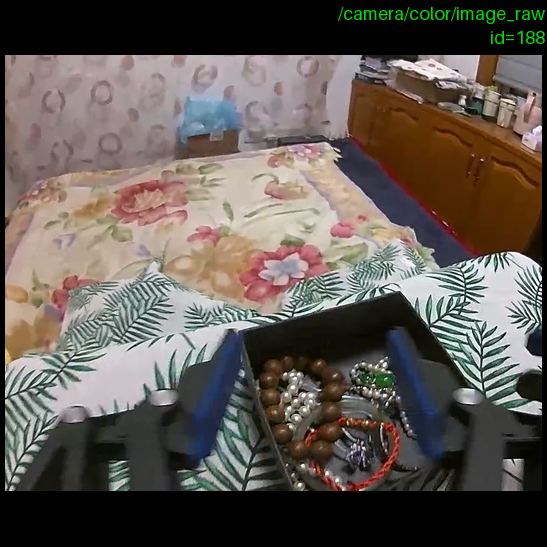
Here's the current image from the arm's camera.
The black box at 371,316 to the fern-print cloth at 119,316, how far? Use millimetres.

Estimated: 431 millimeters.

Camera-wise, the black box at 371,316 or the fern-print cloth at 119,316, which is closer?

The black box, I think.

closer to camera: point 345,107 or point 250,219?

Point 250,219 is closer.

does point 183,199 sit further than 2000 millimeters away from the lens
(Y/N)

N

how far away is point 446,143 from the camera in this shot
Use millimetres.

It's 1302 millimeters away.

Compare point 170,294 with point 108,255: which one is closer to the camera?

Point 170,294 is closest.

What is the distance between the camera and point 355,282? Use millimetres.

The camera is 679 millimeters from point 355,282.

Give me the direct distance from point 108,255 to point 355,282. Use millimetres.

I'd say 627 millimeters.

